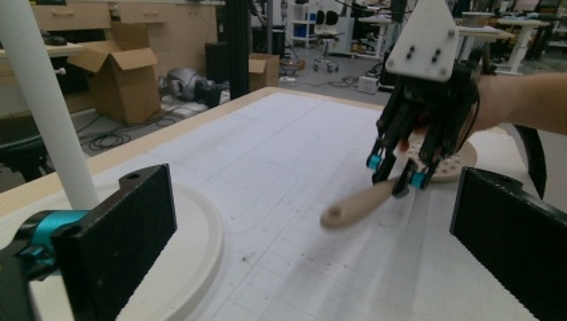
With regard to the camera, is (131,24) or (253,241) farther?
(131,24)

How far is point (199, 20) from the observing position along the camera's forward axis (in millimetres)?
3141

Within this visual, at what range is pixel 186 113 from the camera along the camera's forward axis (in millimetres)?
2470

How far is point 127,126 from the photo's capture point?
2234 mm

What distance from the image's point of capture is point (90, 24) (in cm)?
225.7

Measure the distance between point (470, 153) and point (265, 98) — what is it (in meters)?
0.455

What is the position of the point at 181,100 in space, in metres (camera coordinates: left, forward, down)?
(0.973, 2.751, -0.566)

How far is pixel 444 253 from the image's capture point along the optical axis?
27.7 centimetres

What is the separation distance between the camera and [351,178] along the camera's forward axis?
393 mm

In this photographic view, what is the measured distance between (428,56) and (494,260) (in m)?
0.198

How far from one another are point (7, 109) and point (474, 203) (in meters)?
2.189

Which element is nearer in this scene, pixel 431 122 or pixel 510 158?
pixel 431 122

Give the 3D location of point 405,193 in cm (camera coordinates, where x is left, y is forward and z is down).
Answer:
(-12.1, 28.7, 3.2)

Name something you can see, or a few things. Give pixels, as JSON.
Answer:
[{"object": "blurred handle", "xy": [355, 205]}]

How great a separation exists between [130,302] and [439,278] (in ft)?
0.811

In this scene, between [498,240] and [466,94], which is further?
[466,94]

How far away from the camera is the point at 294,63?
13.066 feet

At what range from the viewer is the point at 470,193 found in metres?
0.085
